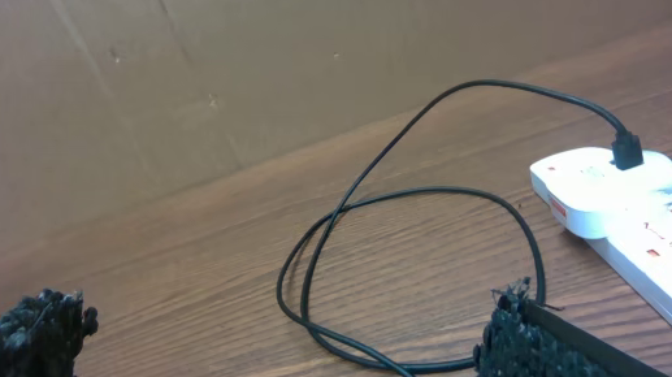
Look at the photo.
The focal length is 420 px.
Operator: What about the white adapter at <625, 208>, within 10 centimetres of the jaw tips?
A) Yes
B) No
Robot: B
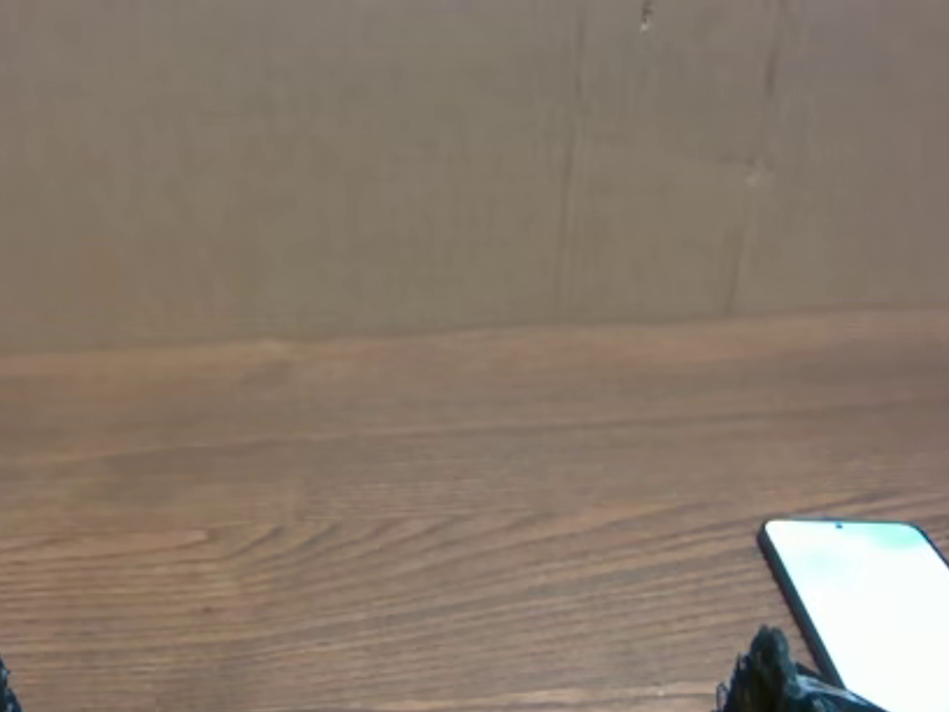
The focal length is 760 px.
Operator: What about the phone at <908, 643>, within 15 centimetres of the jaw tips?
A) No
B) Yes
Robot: A
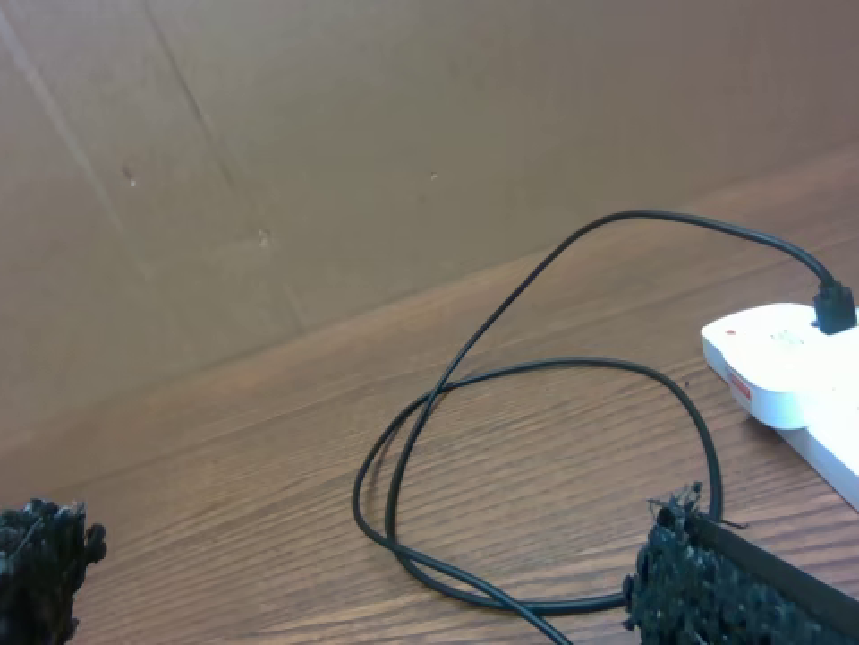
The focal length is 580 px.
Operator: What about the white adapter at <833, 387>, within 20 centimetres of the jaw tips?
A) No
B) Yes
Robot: A
